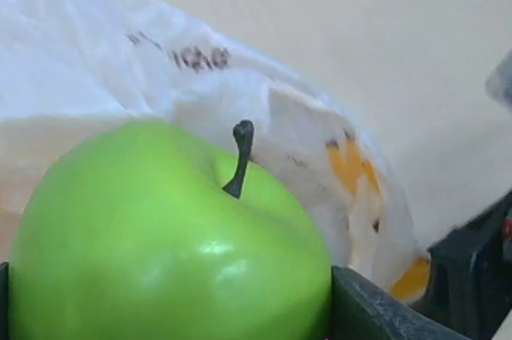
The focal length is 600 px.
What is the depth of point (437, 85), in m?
0.464
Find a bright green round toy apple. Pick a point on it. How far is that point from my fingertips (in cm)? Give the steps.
Where the fingertips would meet: pixel (170, 277), depth ~ 14.9 cm
Bright green round toy apple: pixel (161, 258), depth ~ 11.4 cm
Ahead = object depth - fingertip depth = 11.4 - 14.9 = -3.5 cm
Right of the fingertips ~ 0.0 cm
Down from the fingertips ~ -0.8 cm
Distance = sqrt(ahead**2 + right**2 + down**2) = sqrt((-3.5)**2 + 0.0**2 + (-0.8)**2) = 3.6 cm
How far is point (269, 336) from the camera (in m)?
0.118
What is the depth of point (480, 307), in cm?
23.6
